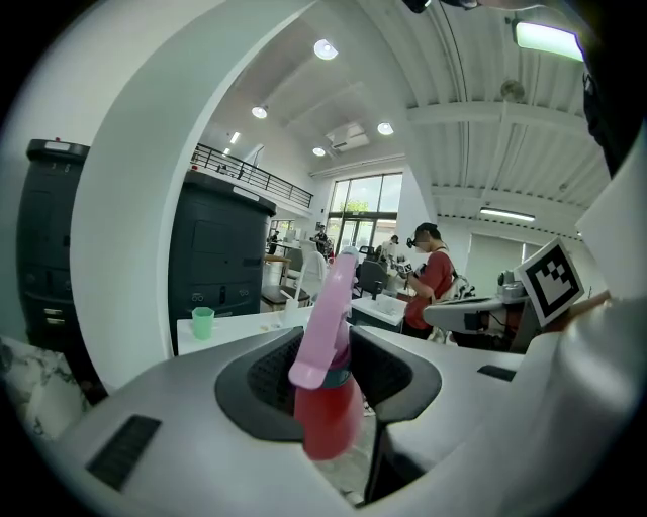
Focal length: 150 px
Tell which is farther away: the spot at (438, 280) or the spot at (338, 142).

That's the spot at (338, 142).

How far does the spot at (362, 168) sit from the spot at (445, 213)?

About 3.61 meters.

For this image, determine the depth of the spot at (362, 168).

About 5.57 meters.

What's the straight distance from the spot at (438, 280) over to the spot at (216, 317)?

1.25 meters

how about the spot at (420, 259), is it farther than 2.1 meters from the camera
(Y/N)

Y

